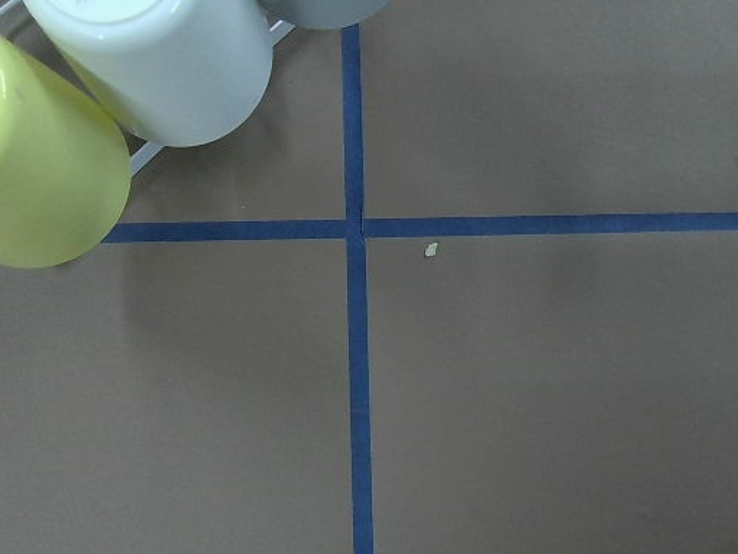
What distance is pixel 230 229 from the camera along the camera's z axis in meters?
0.344

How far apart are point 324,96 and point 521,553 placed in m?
0.253

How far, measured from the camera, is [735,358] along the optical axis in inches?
13.55

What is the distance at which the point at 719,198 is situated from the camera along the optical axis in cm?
35.4

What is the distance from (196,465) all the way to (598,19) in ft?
1.025

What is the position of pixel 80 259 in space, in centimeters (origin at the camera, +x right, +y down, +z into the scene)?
(-14.5, -0.9, 34.0)

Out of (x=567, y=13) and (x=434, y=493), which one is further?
(x=567, y=13)

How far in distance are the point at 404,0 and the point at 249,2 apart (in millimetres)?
140

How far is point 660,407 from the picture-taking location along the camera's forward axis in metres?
0.340

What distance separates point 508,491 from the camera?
332mm

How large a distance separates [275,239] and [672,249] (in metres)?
0.206

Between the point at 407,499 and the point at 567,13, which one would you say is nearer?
the point at 407,499

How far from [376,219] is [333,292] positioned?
4.4 cm

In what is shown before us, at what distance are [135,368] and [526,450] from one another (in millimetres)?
199

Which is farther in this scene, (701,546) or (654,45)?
(654,45)

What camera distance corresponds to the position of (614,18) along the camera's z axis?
1.197 ft

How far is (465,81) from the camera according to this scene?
1.174 ft

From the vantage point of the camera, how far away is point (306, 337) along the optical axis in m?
0.339

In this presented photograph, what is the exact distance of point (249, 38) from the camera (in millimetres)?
245

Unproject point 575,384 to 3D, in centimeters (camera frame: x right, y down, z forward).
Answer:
(10.5, 5.5, 34.0)

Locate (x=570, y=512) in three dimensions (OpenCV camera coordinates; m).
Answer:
(0.101, 0.118, 0.332)
